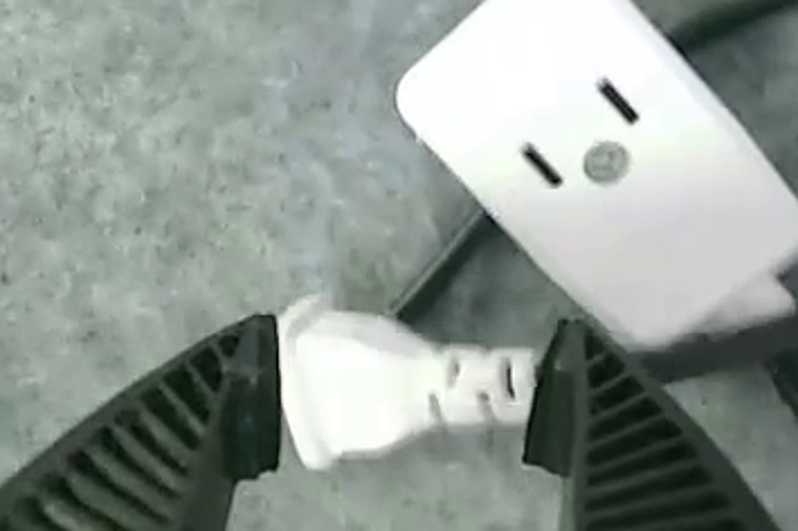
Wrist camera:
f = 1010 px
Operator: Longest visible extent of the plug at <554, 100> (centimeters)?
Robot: Roughly 4.8 centimeters.
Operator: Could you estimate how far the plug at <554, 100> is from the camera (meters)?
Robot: Depth: 0.123 meters.
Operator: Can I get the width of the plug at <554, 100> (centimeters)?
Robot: Best guess: 2.9 centimeters.
